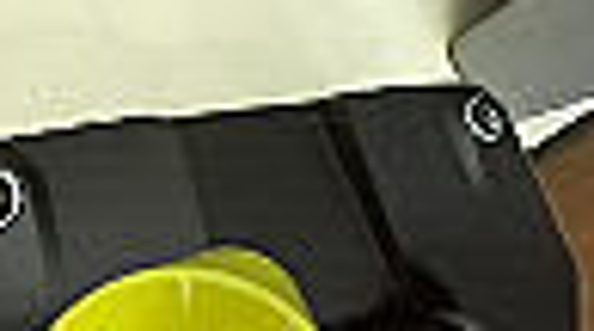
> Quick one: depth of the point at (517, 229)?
25.5 in
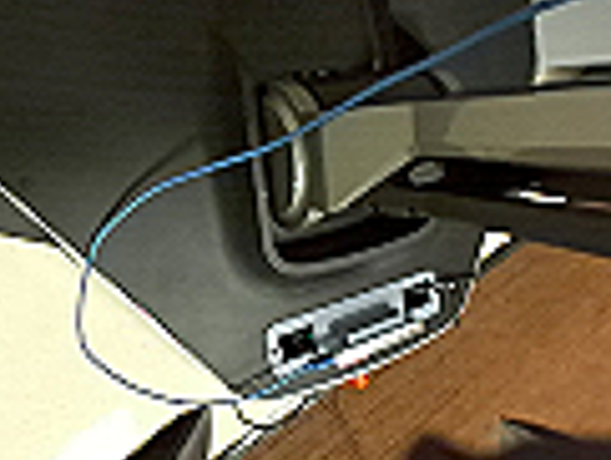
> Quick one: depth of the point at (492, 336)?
47.3 in
